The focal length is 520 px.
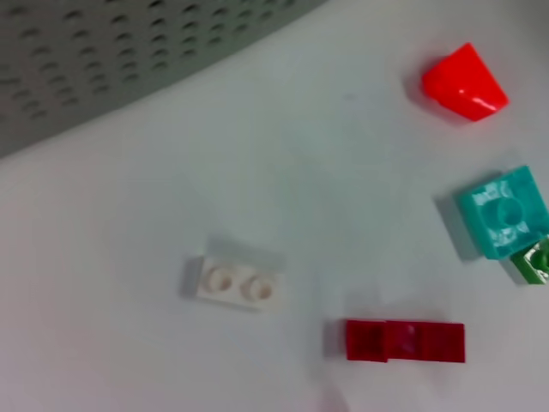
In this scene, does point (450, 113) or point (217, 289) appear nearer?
point (217, 289)

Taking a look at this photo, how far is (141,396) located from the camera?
196mm

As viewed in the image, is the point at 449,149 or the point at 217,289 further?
the point at 449,149

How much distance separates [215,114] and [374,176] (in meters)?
0.073

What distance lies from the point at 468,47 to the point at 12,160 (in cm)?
19.0

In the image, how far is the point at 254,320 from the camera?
209 mm

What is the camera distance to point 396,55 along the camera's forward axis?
0.769ft

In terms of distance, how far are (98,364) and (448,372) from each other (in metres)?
0.143

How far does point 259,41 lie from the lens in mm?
222

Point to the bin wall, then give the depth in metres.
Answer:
(129,51), 0.148 metres

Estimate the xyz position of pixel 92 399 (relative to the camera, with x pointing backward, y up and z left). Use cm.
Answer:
(-19.3, -6.9, 6.4)

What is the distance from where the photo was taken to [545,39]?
0.252m

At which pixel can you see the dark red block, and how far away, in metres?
(403, 339), 0.216 metres

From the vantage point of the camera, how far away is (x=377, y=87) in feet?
0.757

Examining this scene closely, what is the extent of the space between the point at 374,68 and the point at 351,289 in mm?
98

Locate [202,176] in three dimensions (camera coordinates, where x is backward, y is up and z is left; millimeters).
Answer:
(-210, 13, 27)

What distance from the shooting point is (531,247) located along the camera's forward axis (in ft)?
0.758

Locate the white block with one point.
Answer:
[236,283]

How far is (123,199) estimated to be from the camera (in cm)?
20.3

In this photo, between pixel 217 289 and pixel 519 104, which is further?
pixel 519 104
